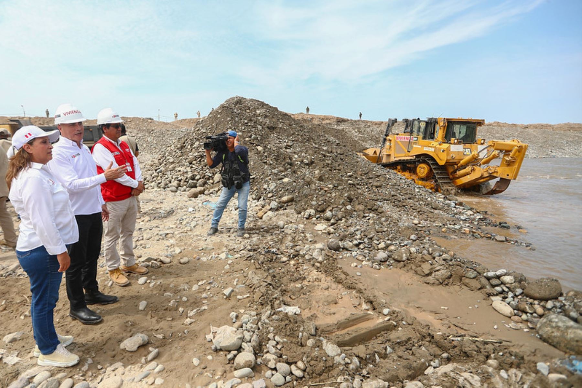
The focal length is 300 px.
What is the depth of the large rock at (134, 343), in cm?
261.1
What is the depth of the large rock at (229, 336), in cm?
265.4
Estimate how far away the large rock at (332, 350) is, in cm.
265.4
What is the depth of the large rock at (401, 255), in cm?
465.2
